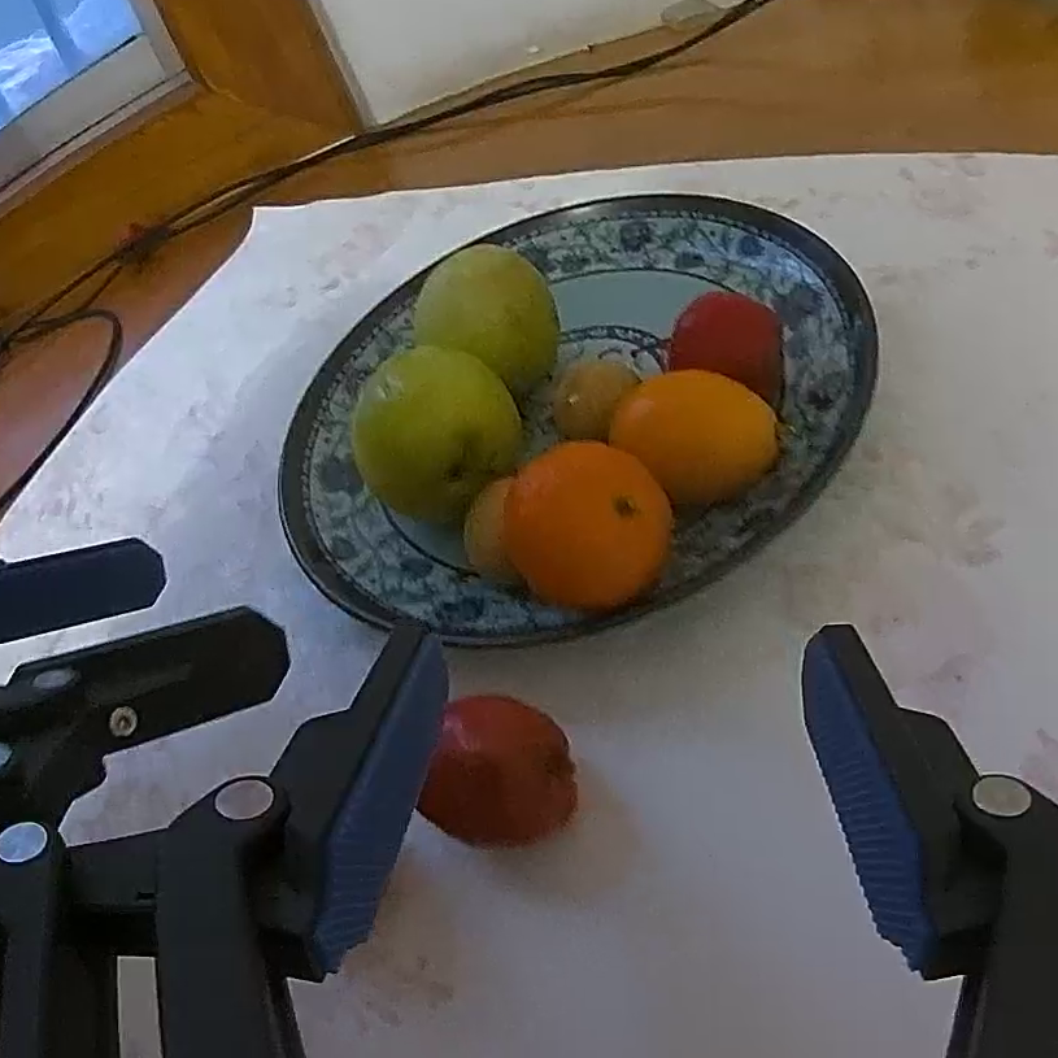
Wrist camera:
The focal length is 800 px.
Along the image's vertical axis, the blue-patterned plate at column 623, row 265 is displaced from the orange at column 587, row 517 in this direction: up.
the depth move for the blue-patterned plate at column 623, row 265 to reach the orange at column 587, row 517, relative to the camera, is closer
